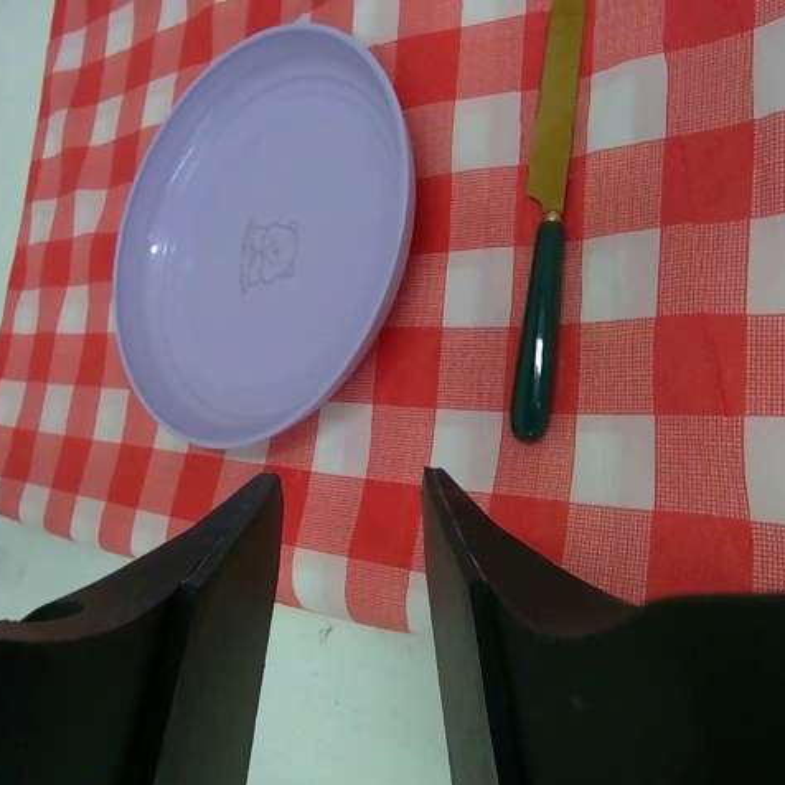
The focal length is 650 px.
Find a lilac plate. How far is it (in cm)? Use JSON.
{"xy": [266, 238], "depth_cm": 32.5}
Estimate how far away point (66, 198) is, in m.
0.440
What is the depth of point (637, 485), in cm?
21.6
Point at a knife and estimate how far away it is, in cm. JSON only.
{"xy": [553, 132], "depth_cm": 24.8}
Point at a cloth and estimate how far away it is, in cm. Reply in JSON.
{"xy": [718, 454], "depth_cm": 20.1}
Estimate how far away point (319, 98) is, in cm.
31.0
